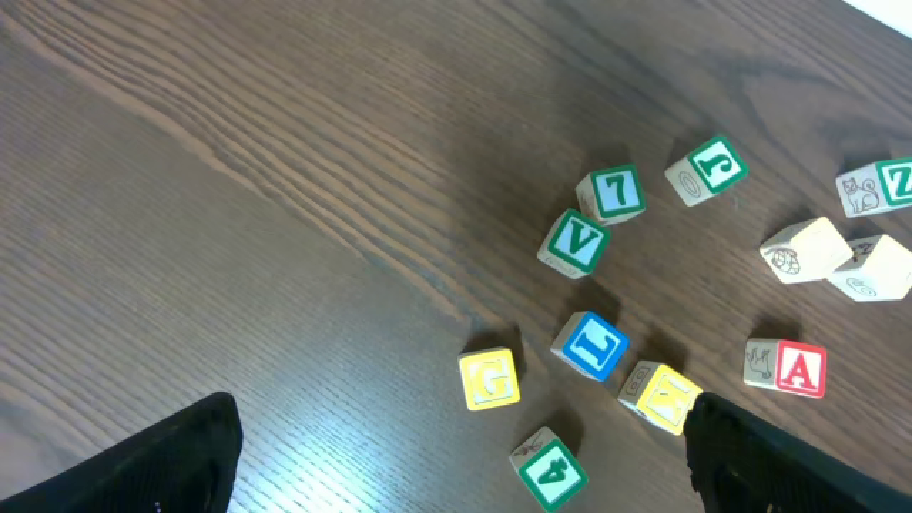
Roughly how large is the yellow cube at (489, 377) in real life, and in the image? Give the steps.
Physical size ≈ 3.2 cm
Endpoints: (484, 351), (495, 407)
Size in the image = √((495 − 484)² + (407 − 351)²) = 57 px
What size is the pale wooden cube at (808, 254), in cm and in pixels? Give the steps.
Physical size ≈ 3.6 cm
Endpoints: (788, 228), (825, 277)
Size in the image = √((825 − 788)² + (277 − 228)²) = 61 px
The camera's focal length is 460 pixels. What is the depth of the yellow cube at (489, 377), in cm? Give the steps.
Depth = focal length × physical size / size in the image = 460 × 3.2 / 57 = 25.8 cm
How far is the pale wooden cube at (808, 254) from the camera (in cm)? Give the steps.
Depth = focal length × physical size / size in the image = 460 × 3.6 / 61 = 27.1 cm
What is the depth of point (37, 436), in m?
0.276
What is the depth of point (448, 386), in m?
0.289
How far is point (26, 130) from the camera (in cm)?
30.4
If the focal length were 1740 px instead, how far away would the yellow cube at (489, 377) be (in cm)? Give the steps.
Depth = focal length × physical size / size in the image = 1740 × 3.2 / 57 = 97.7 cm
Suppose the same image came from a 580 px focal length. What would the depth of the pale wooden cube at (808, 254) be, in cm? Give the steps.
Depth = focal length × physical size / size in the image = 580 × 3.6 / 61 = 34.2 cm
